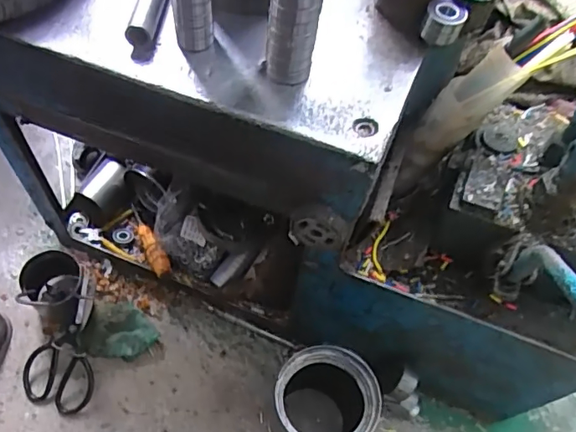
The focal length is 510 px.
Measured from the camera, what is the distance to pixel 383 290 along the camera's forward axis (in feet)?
1.86

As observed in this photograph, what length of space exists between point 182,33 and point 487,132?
12.45 inches

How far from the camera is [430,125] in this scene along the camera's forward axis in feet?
1.78

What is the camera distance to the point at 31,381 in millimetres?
711

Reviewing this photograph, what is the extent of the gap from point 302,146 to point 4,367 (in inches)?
23.67

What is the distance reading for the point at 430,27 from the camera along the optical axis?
481 mm

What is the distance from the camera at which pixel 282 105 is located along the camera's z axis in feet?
1.44

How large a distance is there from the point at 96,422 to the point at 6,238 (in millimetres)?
366

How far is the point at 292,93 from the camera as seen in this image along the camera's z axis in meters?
0.45

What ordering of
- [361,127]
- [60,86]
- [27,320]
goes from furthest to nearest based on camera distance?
[27,320] → [60,86] → [361,127]

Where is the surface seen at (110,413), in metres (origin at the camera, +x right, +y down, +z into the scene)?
(-0.257, 0.286, 0.702)

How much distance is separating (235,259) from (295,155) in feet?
1.19

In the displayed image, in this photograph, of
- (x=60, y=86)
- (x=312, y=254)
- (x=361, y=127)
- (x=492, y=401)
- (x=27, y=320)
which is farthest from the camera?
(x=27, y=320)

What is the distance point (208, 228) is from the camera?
0.79m

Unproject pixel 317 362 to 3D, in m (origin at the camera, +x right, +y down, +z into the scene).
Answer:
(0.035, 0.178, 0.619)

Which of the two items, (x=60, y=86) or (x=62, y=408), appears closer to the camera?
(x=60, y=86)

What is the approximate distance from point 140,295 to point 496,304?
514 millimetres

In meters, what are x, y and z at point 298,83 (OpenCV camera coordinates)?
(0.007, -0.111, 0.452)

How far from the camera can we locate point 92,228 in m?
0.83

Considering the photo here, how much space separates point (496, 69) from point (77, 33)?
38.0 centimetres

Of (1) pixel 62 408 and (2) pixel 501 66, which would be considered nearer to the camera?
(2) pixel 501 66

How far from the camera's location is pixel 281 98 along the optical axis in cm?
44.9

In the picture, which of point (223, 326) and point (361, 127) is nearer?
point (361, 127)
